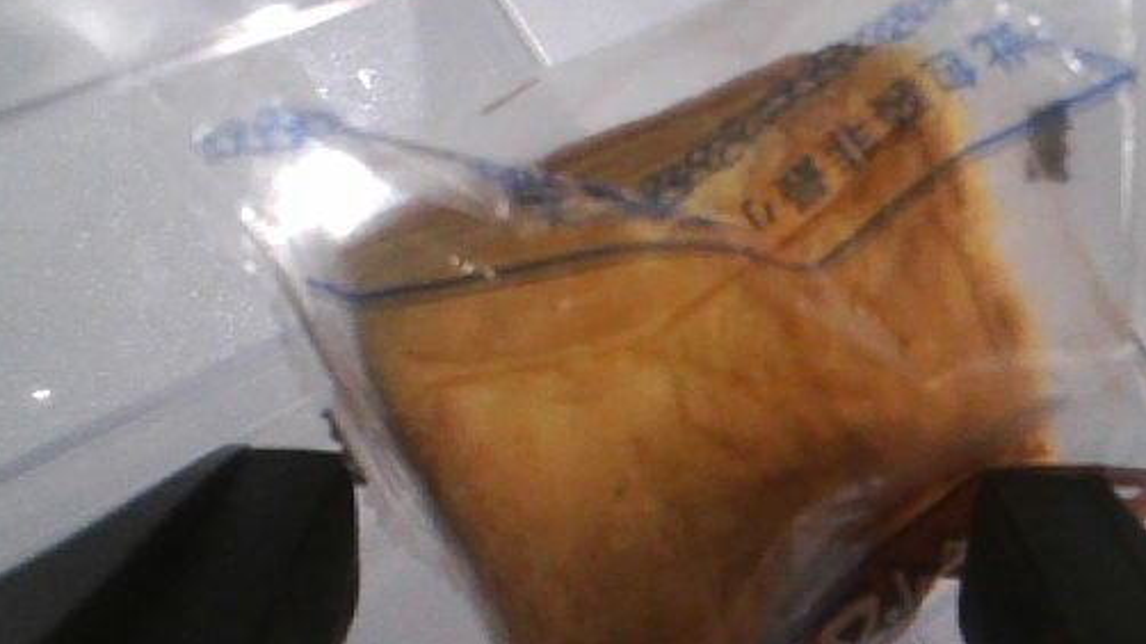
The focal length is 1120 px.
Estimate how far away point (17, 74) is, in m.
0.28
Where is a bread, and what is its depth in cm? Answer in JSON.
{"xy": [667, 428], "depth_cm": 10.2}
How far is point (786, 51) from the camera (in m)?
0.35
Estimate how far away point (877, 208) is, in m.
0.12
